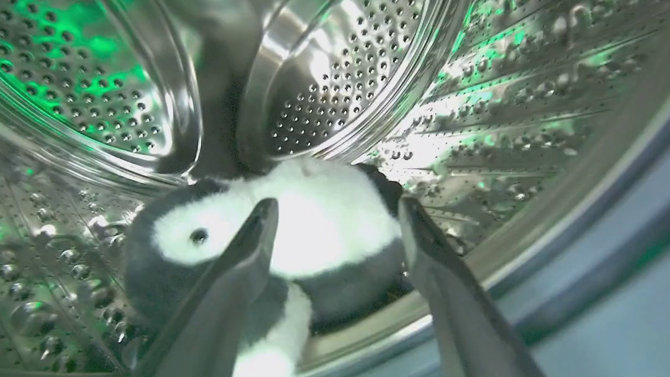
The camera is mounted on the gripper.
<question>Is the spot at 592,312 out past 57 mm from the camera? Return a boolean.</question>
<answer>true</answer>
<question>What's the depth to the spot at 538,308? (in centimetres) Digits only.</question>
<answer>13.1</answer>
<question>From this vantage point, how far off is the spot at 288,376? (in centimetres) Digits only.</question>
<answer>14.5</answer>
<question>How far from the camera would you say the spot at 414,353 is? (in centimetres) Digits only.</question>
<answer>14.5</answer>
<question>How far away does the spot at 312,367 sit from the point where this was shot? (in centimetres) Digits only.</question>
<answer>15.0</answer>
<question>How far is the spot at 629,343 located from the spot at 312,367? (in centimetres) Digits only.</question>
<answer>13.4</answer>
